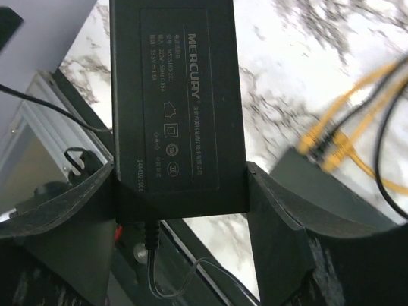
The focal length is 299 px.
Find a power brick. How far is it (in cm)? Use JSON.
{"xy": [172, 80], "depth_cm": 12.3}
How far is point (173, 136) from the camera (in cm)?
12.2
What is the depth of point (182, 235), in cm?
42.0
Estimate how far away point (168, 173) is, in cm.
12.2
